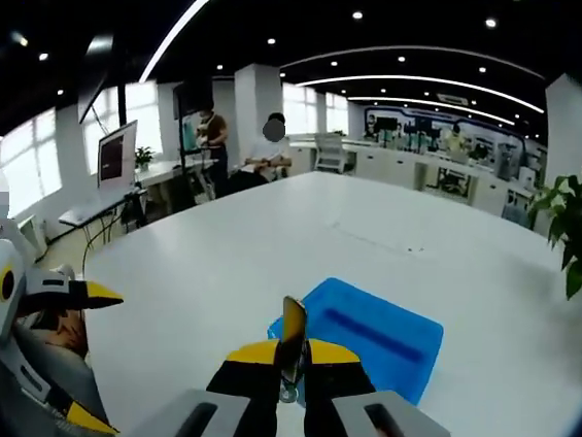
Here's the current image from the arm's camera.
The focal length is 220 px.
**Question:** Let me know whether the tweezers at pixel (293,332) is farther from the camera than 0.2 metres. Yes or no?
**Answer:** No

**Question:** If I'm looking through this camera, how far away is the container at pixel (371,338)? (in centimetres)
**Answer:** 23.3

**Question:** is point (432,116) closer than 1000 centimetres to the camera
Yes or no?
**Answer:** Yes

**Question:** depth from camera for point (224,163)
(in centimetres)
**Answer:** 249.7

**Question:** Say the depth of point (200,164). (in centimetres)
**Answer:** 201.2

